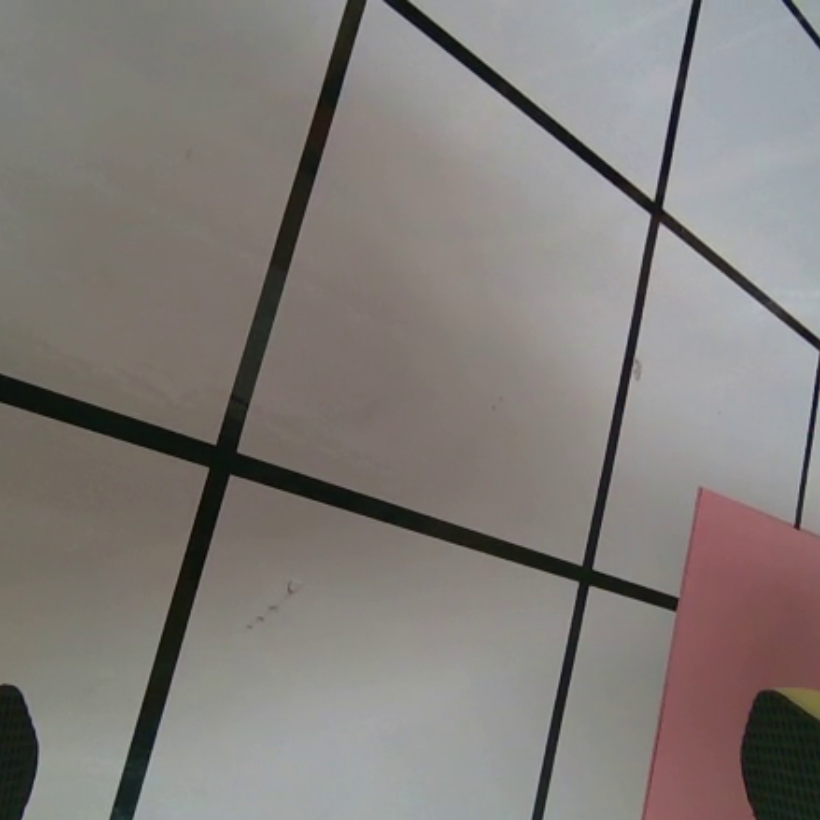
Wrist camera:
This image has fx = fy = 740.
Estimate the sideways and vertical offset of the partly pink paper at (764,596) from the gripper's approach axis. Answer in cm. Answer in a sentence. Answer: Aligning the claw with the partly pink paper at (764,596) in the gripper's frame takes 12.0 cm right and 7.1 cm down.
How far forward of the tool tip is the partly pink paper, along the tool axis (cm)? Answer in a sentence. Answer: The gripper's remaining advance to be level with the partly pink paper is 11.8 cm.
